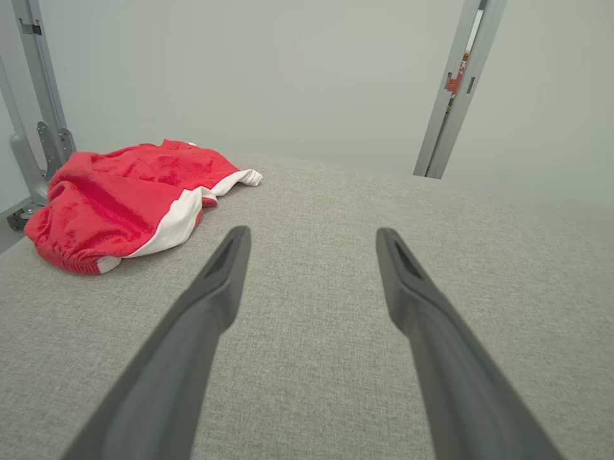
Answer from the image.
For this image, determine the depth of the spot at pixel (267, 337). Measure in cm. Maybe 22.5 cm.
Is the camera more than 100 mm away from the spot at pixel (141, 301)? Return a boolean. True
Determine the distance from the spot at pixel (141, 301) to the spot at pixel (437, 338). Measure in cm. roughly 23.3 cm
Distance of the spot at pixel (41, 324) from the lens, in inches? Close to 8.5 in.
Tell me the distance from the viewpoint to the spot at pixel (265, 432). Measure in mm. 182 mm from the camera.
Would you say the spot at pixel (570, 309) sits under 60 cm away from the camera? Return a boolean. True
